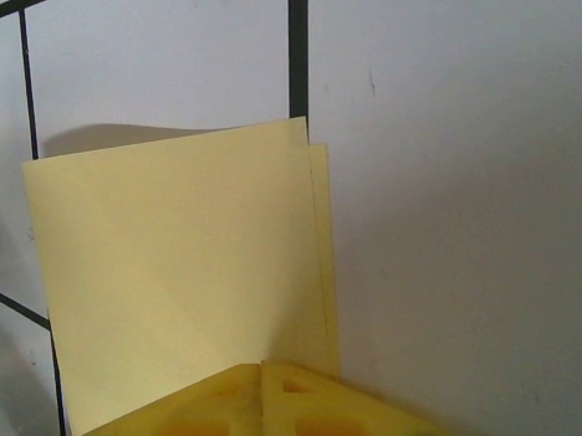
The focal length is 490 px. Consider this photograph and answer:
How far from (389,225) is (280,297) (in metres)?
0.03

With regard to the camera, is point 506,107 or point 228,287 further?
point 228,287

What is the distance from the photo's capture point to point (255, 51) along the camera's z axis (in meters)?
0.09

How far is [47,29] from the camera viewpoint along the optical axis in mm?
127

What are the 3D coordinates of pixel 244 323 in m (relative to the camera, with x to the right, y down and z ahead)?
(-0.009, 0.020, 0.094)

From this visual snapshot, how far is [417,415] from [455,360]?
0.039 feet

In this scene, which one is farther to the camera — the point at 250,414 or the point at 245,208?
the point at 245,208

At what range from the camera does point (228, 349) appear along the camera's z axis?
98 mm

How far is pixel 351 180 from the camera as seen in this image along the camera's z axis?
7.8 centimetres

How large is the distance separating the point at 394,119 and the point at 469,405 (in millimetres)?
42

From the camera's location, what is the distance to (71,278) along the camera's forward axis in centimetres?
13.0

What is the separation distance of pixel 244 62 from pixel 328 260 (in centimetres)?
3.8

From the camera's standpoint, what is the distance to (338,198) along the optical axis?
7.9 centimetres

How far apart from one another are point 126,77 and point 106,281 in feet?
0.16

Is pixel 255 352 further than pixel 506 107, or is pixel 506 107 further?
pixel 255 352

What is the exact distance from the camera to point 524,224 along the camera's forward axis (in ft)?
0.21

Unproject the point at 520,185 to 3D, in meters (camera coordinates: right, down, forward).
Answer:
(0.028, -0.004, 0.063)

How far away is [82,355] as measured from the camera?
13.6cm

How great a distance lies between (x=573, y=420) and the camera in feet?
0.21

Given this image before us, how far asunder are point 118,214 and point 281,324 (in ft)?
0.16

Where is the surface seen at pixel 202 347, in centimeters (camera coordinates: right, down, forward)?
(-1.9, 2.7, 10.3)
